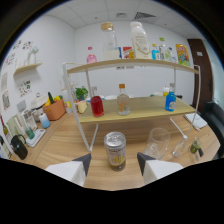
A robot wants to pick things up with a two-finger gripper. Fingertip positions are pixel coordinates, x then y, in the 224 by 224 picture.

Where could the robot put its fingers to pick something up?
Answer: [[101, 148], [129, 144]]

